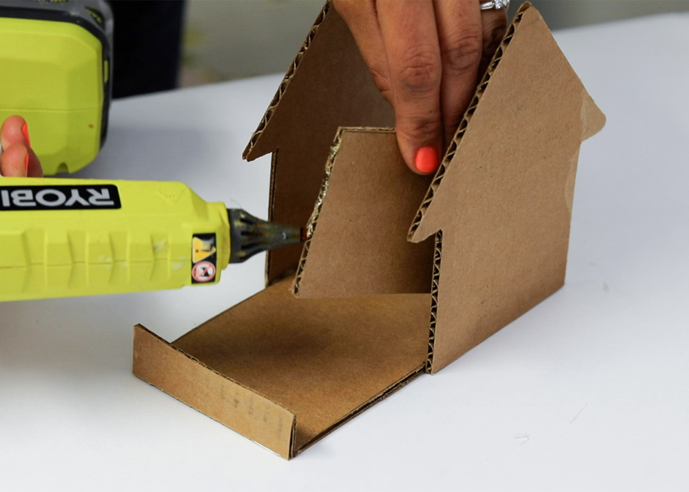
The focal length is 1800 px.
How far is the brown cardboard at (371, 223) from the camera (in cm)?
78.2
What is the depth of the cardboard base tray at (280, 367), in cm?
79.8
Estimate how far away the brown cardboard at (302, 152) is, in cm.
85.0
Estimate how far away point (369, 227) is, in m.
0.800
